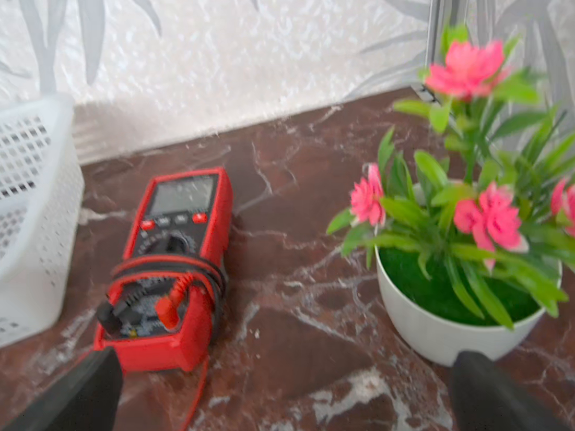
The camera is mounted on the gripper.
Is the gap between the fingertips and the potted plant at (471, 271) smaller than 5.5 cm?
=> Nope.
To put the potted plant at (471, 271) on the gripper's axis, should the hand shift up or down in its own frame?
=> Down.
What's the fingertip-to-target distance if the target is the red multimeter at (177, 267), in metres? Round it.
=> 0.18 m.
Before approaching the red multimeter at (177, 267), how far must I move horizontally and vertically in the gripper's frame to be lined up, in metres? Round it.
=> 0.08 m left / 0.09 m down.
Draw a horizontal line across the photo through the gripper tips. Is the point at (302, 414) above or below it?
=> Below.
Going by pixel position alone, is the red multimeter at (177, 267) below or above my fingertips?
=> Above.
